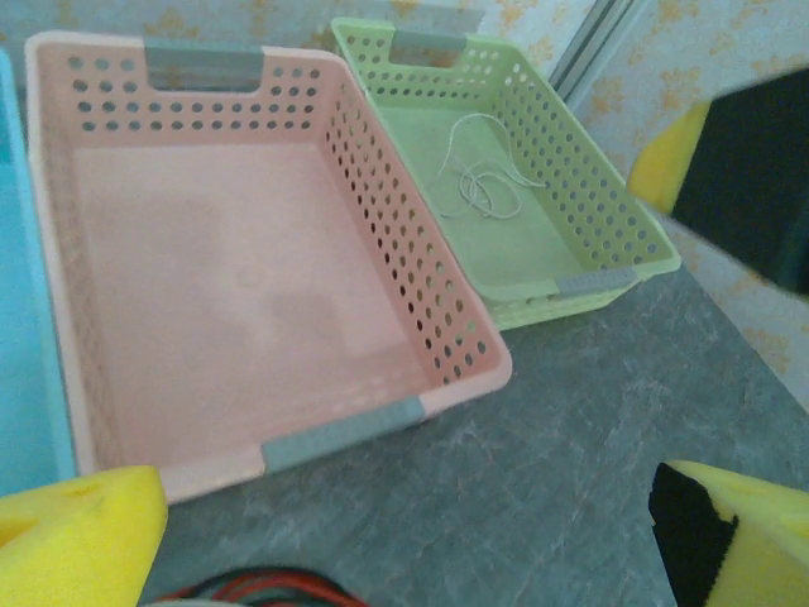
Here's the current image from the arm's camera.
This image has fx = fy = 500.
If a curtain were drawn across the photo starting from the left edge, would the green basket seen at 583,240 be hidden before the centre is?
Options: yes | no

no

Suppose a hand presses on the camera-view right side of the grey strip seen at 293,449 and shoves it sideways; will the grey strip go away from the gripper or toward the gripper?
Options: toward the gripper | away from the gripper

away from the gripper

